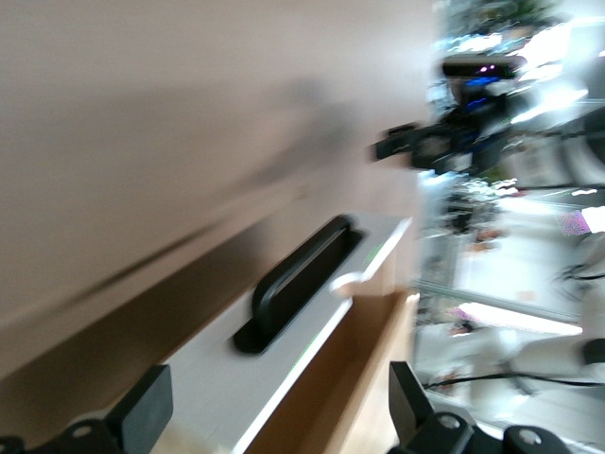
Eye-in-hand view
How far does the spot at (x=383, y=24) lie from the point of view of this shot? 85.7 centimetres
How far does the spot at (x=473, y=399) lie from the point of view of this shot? 95.8 centimetres
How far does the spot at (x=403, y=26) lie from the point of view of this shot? 101.5 centimetres
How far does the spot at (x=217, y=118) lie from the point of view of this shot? 40.3 centimetres
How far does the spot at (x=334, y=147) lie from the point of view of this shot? 71.2 centimetres
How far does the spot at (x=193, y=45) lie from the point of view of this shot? 35.4 centimetres
